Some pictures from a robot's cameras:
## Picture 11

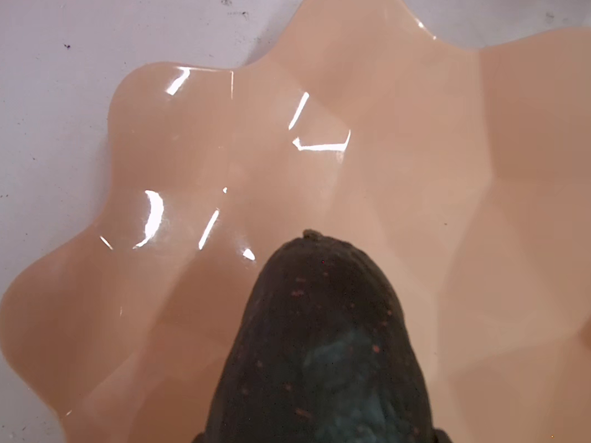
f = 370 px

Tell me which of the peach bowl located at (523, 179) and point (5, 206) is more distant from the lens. point (5, 206)
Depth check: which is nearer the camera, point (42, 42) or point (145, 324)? point (145, 324)
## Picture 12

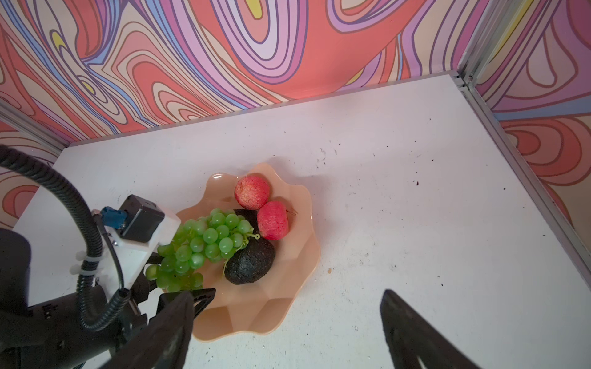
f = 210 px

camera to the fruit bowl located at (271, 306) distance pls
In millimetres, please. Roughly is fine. 283
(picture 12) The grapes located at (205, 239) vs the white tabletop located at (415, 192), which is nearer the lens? grapes
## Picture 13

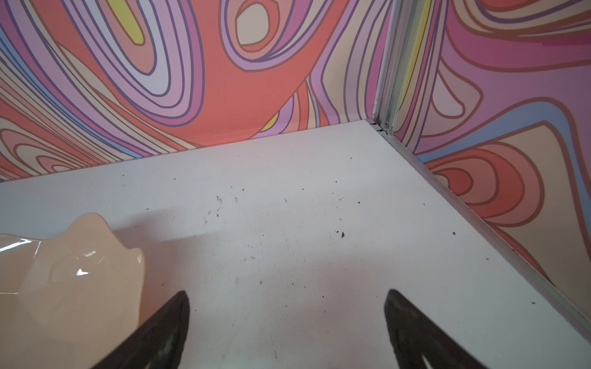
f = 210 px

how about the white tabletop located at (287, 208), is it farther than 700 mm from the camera No.
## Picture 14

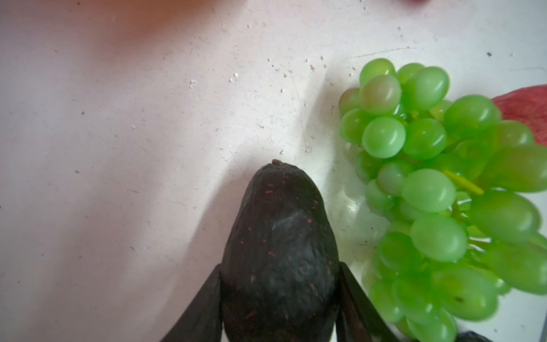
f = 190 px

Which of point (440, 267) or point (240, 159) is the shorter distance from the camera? point (440, 267)
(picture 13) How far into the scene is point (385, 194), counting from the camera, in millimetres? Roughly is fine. 285
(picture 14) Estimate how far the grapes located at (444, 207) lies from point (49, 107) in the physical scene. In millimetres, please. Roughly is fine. 225
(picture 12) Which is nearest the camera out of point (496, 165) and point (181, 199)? point (496, 165)
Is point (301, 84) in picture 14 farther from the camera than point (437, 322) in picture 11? No.
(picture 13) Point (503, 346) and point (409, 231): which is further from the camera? point (409, 231)
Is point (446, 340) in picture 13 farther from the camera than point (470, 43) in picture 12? No.
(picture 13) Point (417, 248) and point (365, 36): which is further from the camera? point (365, 36)
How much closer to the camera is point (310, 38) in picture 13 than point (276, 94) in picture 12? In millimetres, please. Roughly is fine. 176
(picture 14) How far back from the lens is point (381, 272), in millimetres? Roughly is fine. 103
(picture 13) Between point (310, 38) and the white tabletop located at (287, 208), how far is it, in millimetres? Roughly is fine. 295
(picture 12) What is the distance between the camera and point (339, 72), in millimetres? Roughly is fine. 505
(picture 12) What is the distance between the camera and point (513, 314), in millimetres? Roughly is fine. 259
